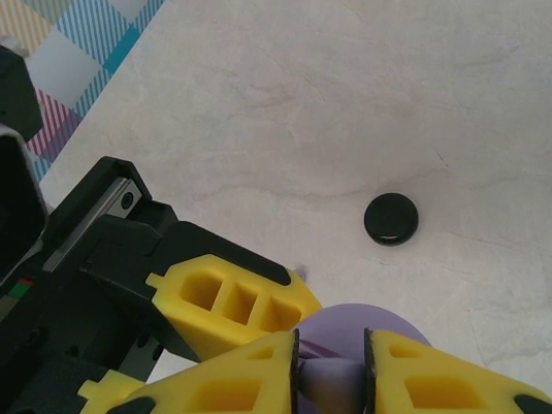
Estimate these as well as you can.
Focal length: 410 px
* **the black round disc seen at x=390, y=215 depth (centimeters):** 36.5
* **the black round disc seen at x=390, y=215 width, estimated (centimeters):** 4.8
